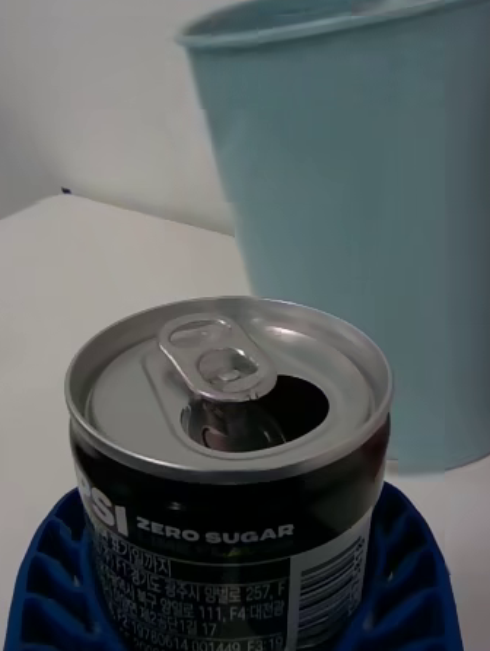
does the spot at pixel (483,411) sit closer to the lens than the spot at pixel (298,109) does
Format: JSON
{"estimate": false}

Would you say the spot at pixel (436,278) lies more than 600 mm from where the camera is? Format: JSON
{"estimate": false}

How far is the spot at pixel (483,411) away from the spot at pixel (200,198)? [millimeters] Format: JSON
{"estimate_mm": 396}

